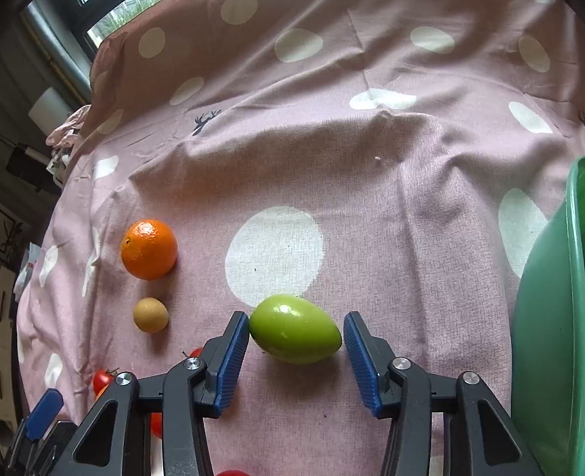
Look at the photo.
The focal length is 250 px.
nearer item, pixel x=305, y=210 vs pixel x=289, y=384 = Pixel x=289, y=384
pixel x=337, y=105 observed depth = 21.1 centimeters
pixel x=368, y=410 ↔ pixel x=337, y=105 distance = 24.5 centimeters
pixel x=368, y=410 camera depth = 9.9 centimeters
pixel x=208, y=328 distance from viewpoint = 14.7 centimeters
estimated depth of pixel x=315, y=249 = 15.4 centimeters
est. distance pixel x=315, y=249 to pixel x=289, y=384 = 8.4 centimeters
